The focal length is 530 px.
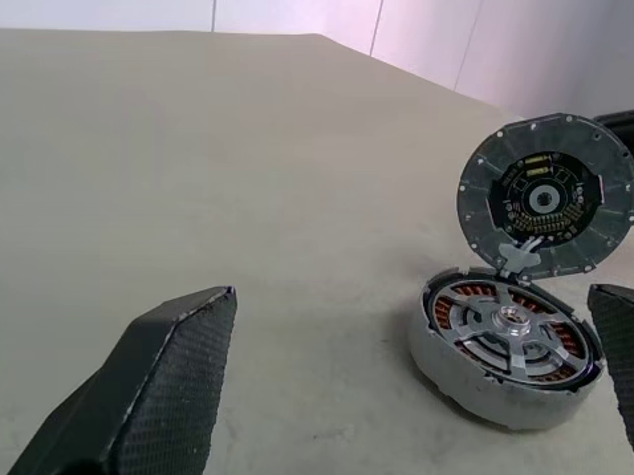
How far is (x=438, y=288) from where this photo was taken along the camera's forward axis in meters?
0.275

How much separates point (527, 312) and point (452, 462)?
8.7cm

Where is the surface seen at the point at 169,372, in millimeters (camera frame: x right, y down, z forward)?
(-20, 18, 71)

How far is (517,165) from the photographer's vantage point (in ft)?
0.861

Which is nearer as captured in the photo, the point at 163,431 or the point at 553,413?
the point at 163,431

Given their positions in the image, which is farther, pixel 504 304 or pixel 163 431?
pixel 504 304

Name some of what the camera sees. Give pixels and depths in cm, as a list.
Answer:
- spoked rotor (512, 331): 24.8 cm

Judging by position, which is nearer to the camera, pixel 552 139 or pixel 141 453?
pixel 141 453

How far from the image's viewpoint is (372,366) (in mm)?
264

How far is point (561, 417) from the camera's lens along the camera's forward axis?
233 mm

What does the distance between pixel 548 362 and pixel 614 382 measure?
0.159 meters

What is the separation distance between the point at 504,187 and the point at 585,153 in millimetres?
42

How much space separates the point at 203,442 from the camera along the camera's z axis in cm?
8.6

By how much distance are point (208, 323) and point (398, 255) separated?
28.0 centimetres

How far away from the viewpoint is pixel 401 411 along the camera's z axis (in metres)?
0.241

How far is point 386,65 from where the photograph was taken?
884 millimetres

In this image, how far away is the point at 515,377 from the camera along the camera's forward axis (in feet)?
0.746

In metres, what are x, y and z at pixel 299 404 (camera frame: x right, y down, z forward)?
(-0.008, 0.076, 0.237)
